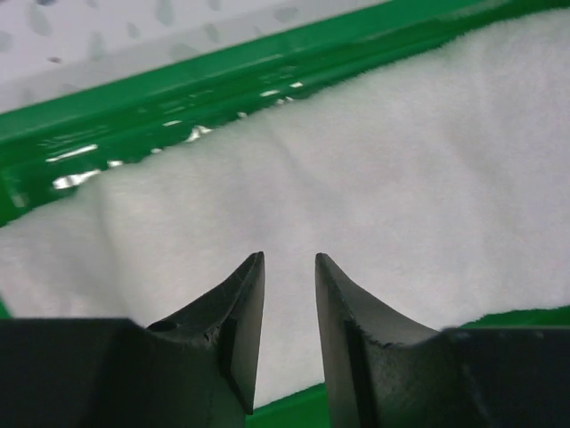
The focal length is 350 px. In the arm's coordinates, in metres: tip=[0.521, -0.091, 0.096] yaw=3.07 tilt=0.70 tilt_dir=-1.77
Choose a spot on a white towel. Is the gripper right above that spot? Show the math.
White towel: at (422, 171)
Going straight down, the gripper lands at: (278, 229)
Gap right in the image ≈ 0.090 m
Gap up in the image ≈ 0.036 m
Image right, in the arm's axes = (cos(yaw), sin(yaw)) = (cos(3.07), sin(3.07)) = (-0.997, 0.072)
Image up, in the arm's axes = (-sin(yaw), cos(yaw)) = (-0.072, -0.997)
Move = gap right × image right + gap up × image up = 0.090 × (-0.997, 0.072) + 0.036 × (-0.072, -0.997) = (-0.092, -0.029) m
Goal = tip + move = (0.521, -0.091) + (-0.092, -0.029) = (0.429, -0.120) m
Length of the move = √((-0.092)² + (-0.029)²) = 0.096 m
Lined up (within 0.02 m)? 0.096 ≥ 0.02, so no
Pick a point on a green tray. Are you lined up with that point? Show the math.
Green tray: at (123, 119)
Going straight down, the gripper lands at: (278, 229)
Gap right in the image ≈ -0.083 m
Gap up in the image ≈ 0.063 m
Image right, in the arm's axes = (cos(yaw), sin(yaw)) = (cos(3.07), sin(3.07)) = (-0.997, 0.072)
Image up, in the arm's axes = (-sin(yaw), cos(yaw)) = (-0.072, -0.997)
Move = gap right × image right + gap up × image up = -0.083 × (-0.997, 0.072) + 0.063 × (-0.072, -0.997) = (0.078, -0.069) m
Goal = tip + move = (0.521, -0.091) + (0.078, -0.069) = (0.599, -0.160) m
Length of the move = √(0.078² + (-0.069)²) = 0.104 m
Lined up (within 0.02 m)? 0.104 ≥ 0.02, so no
